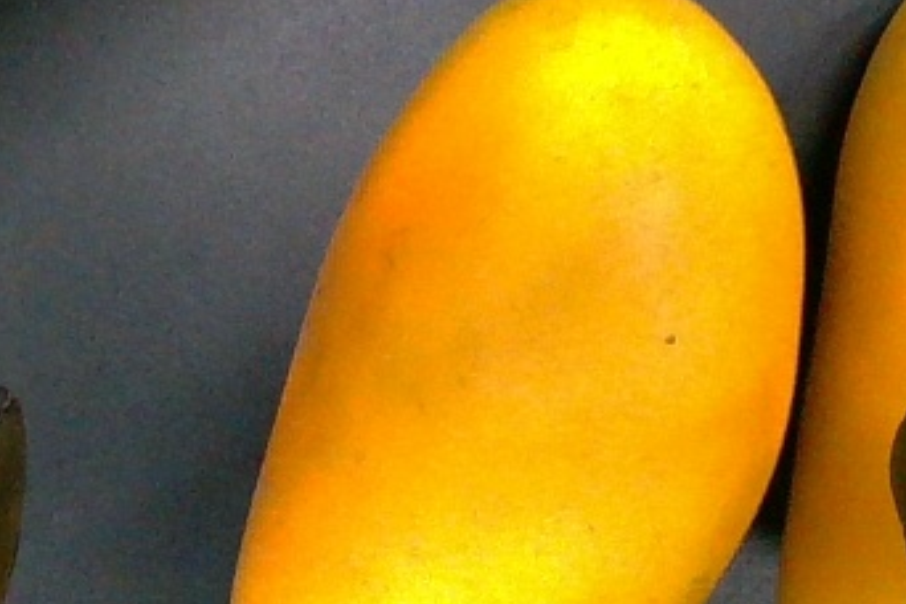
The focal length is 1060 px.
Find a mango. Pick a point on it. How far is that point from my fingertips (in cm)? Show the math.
Where the fingertips would meet: pixel (454, 435), depth: about 10.0 cm
Mango: pixel (533, 411), depth: about 10.1 cm
Ahead = object depth - fingertip depth = 10.1 - 10.0 = 0.1 cm
Right of the fingertips: about 0.8 cm
Down from the fingertips: about -0.2 cm
Distance = sqrt(ahead^2 + right^2 + down^2) = sqrt(0.1^2 + 0.8^2 + (-0.2)^2) = 0.8 cm
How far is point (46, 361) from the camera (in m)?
0.168
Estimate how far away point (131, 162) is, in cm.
16.4
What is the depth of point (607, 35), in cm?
10.8
